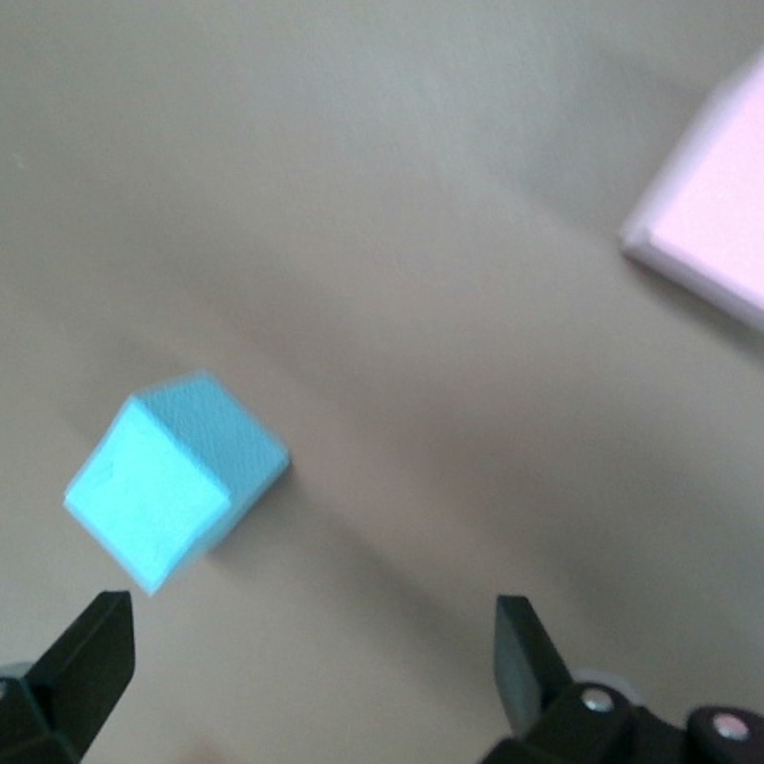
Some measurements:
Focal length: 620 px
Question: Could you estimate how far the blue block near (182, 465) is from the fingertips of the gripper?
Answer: The fingertips are 11.2 centimetres from the blue block near (182, 465).

